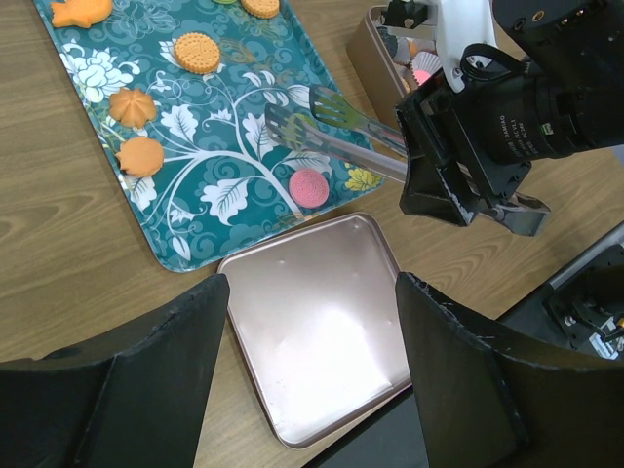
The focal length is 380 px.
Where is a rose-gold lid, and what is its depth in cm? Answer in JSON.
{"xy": [317, 322], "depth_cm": 37.1}
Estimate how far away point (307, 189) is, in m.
0.401
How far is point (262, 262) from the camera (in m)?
0.369
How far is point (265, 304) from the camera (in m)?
0.358
